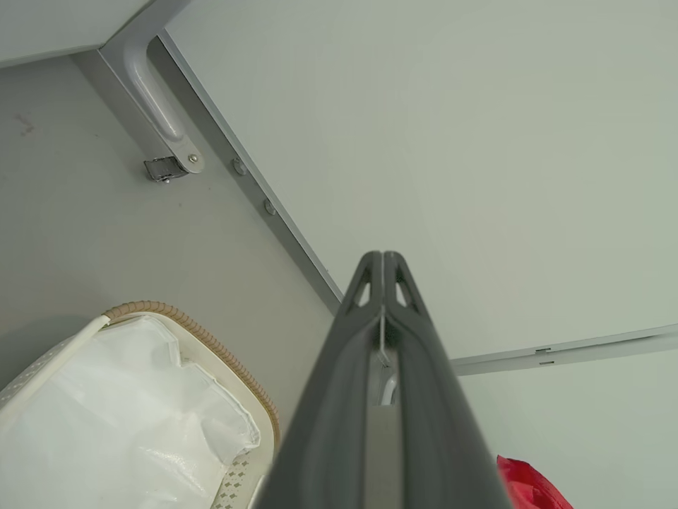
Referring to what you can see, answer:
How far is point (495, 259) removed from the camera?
67.1 centimetres

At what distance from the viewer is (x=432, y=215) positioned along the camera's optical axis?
2.129 feet

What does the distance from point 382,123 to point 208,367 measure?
0.451 m

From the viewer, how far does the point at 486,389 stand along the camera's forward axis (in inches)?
36.08

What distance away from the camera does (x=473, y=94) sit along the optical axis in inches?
19.88

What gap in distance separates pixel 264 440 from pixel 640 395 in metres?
0.913

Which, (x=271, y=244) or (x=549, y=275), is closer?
(x=549, y=275)

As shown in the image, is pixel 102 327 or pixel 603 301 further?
pixel 603 301

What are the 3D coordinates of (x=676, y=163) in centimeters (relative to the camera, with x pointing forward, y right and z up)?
(46.4, 52.2, 14.0)

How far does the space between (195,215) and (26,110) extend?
264mm

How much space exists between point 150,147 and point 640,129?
0.778 meters

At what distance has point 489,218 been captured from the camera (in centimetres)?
62.2

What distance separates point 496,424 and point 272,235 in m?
0.856

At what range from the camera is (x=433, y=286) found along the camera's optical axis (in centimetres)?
75.2

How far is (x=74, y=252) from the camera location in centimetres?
46.8

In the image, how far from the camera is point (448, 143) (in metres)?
0.561

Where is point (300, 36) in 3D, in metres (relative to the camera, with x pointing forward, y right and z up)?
(0.527, -0.060, 0.340)

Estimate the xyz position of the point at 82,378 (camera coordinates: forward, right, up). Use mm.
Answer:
(383, -270, -131)

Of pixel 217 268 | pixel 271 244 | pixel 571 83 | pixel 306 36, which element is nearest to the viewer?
pixel 571 83

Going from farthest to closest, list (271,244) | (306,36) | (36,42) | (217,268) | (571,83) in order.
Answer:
(271,244)
(217,268)
(306,36)
(571,83)
(36,42)

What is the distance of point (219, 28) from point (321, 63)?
176 mm

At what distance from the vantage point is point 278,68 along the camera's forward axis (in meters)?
0.567

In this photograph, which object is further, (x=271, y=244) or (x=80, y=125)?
(x=271, y=244)
